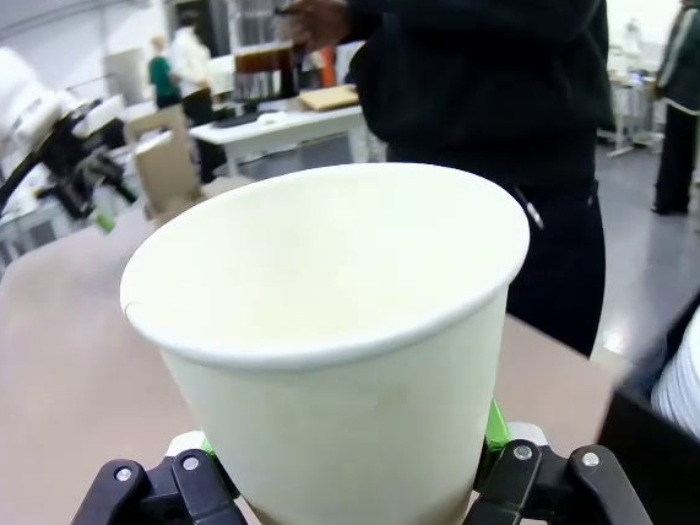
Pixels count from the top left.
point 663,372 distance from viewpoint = 183 mm
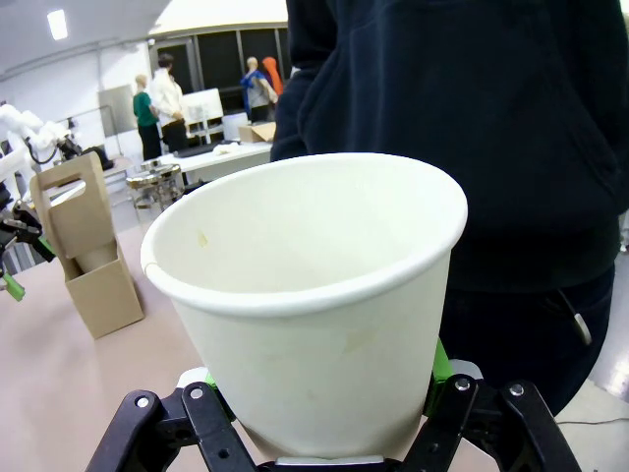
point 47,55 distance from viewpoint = 4017 mm
